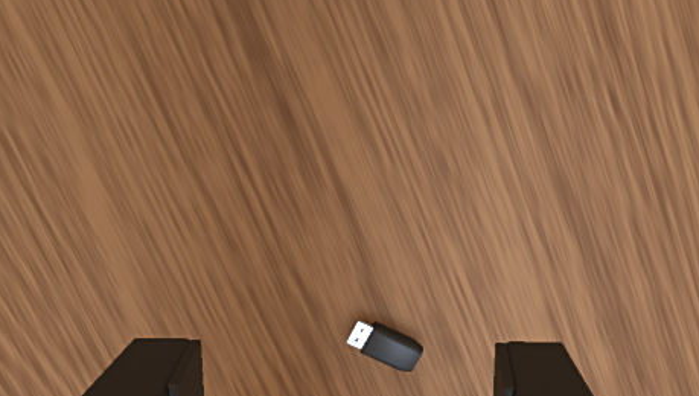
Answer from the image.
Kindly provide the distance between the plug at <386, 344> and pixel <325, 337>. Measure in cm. around 3.5 cm
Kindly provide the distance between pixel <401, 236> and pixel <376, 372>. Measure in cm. around 8.2 cm
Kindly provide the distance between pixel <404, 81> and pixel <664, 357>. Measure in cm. around 21.3 cm
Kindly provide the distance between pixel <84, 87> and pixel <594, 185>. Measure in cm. around 26.2 cm
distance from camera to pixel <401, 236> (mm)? around 448 mm
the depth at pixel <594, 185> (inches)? around 17.0 in
